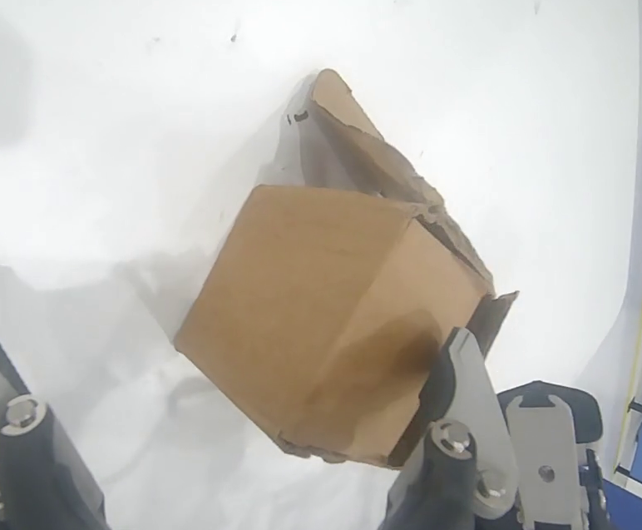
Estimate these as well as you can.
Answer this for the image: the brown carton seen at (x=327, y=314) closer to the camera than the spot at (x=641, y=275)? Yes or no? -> yes
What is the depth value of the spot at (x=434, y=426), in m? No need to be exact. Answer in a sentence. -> The spot at (x=434, y=426) is at a depth of 0.09 m.
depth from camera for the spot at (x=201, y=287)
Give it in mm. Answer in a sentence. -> Looking through the camera, the spot at (x=201, y=287) is about 173 mm away.
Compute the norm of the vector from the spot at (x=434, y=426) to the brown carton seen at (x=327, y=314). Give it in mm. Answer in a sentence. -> The vector from the spot at (x=434, y=426) to the brown carton seen at (x=327, y=314) has a length of 50 mm.
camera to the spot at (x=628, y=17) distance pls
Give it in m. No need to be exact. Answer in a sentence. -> The z-distance from the camera to the spot at (x=628, y=17) is 0.40 m.
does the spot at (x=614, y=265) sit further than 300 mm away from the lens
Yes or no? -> yes
